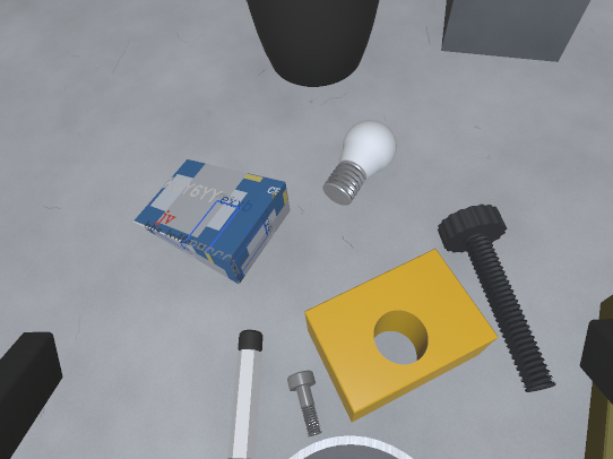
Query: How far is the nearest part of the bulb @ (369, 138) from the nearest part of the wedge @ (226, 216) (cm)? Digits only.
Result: 1.8
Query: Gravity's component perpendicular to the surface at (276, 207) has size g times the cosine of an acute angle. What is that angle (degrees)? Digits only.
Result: 90
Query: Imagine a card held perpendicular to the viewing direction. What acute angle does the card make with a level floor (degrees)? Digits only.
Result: 27
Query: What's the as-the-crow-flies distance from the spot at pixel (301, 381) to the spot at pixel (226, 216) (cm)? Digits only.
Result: 8.2
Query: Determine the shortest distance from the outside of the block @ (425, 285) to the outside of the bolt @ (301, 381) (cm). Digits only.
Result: 0.6
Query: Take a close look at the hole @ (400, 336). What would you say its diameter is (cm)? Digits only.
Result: 2.1
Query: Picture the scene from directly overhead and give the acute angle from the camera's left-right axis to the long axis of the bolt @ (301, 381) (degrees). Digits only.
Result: 74
